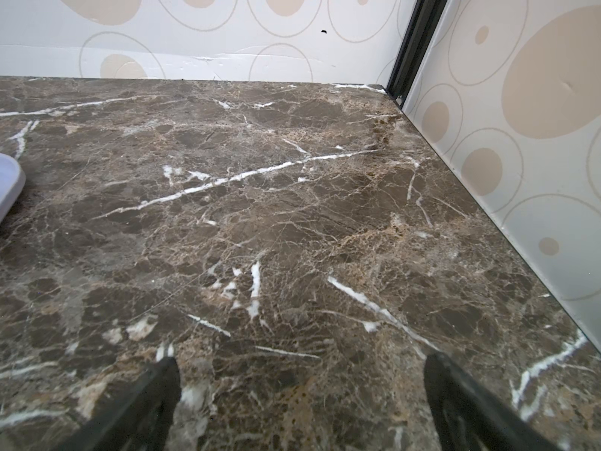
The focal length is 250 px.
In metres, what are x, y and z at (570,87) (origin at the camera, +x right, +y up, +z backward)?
(0.250, 0.119, -0.227)

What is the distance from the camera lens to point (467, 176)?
341 millimetres

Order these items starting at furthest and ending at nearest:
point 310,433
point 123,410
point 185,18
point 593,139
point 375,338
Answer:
point 185,18, point 593,139, point 375,338, point 310,433, point 123,410

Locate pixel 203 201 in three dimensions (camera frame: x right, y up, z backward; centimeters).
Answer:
(-8.3, 1.9, -21.9)

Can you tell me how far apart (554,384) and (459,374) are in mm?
151

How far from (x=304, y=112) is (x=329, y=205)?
0.152 m

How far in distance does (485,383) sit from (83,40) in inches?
20.78

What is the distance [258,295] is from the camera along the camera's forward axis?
17.4 centimetres

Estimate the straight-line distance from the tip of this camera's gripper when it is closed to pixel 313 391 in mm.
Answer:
64

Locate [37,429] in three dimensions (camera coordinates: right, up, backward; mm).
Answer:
(-126, -92, -124)

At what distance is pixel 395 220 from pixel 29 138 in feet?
1.148

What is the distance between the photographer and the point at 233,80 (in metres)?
0.387

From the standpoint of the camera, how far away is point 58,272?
0.553 ft

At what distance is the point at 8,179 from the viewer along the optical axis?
0.191 meters

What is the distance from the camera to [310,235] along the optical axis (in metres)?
0.210

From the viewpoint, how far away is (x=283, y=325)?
0.540 ft

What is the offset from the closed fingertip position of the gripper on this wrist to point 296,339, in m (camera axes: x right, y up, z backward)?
(-0.003, -0.018, -0.065)

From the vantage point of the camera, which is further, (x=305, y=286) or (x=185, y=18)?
(x=185, y=18)

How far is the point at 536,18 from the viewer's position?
24.7 cm

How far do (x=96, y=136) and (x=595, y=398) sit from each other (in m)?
0.442

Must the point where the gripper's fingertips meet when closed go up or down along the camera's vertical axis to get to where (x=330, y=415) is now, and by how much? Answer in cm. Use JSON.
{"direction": "down", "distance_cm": 4.8}

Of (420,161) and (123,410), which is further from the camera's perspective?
(420,161)

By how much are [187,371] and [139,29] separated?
390mm

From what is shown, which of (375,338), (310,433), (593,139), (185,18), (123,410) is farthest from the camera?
(185,18)

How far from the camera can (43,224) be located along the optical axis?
187 millimetres

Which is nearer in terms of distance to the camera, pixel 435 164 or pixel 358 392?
pixel 358 392

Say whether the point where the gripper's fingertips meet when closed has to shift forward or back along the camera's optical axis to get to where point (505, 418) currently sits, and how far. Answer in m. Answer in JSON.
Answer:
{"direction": "back", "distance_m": 0.033}
